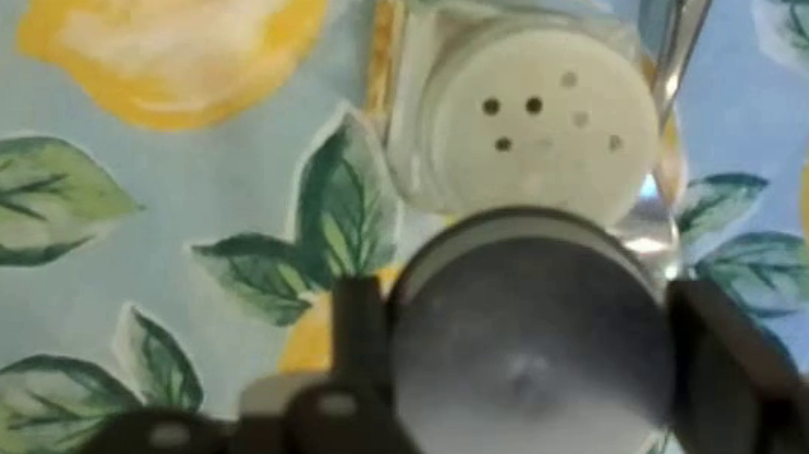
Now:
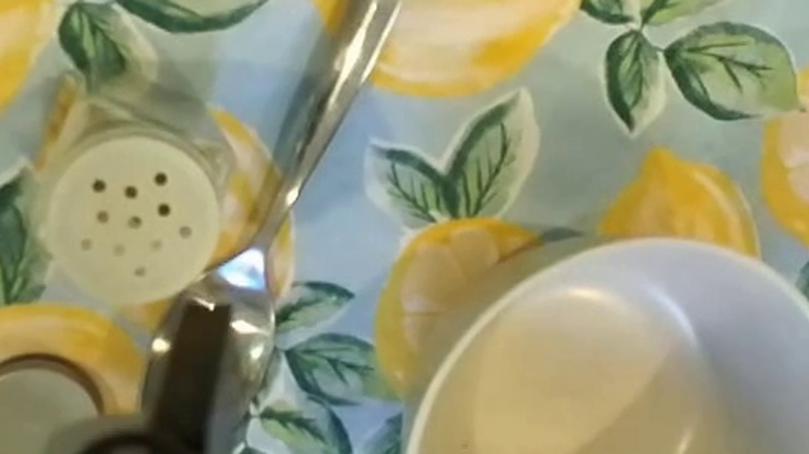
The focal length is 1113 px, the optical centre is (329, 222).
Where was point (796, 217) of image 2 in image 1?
out of view
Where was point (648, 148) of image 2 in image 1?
out of view
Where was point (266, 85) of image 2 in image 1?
out of view
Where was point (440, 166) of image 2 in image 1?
out of view
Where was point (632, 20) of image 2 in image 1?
out of view
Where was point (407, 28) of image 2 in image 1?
out of view
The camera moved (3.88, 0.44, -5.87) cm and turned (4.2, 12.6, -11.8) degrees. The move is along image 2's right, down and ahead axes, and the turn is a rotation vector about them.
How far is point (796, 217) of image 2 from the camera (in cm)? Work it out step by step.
Match in image 1: out of view, so can't triangulate
Estimated depth ≈ 39.9 cm
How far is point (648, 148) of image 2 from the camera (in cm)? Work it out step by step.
Match in image 1: out of view, so can't triangulate
Estimated depth ≈ 38.2 cm
